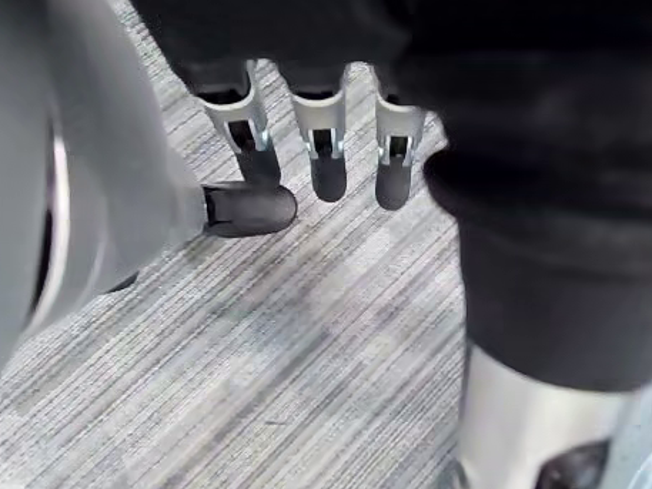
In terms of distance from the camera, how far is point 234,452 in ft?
1.785

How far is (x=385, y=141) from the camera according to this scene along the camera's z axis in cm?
14.8

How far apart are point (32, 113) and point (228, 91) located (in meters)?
0.068

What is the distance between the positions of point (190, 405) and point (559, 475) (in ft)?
1.811

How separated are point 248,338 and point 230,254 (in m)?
0.110

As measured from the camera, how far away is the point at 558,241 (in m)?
0.046

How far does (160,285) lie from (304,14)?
1.773 ft

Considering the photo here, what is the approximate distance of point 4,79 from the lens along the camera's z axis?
5.34 inches

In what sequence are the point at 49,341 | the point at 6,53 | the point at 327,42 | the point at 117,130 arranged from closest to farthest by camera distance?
1. the point at 327,42
2. the point at 6,53
3. the point at 117,130
4. the point at 49,341

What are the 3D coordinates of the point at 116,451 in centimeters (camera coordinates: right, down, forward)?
(-24.9, 24.8, 53.2)

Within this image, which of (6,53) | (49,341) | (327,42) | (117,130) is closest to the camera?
(327,42)

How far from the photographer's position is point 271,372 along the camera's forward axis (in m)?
0.558

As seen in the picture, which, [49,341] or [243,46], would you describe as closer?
[243,46]

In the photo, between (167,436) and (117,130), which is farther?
(167,436)

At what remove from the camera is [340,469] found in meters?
0.558

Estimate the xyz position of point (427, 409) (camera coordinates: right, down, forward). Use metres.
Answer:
(0.144, 0.235, 0.583)

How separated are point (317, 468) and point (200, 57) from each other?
22.95 inches

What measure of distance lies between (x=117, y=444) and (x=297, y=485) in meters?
0.224

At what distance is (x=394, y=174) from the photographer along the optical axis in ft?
0.544

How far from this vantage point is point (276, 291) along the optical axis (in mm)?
568

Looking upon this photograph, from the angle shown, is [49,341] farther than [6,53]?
Yes

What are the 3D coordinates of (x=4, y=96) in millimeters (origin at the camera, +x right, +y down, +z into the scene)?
(-89, -41, 136)

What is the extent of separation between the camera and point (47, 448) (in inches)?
20.70
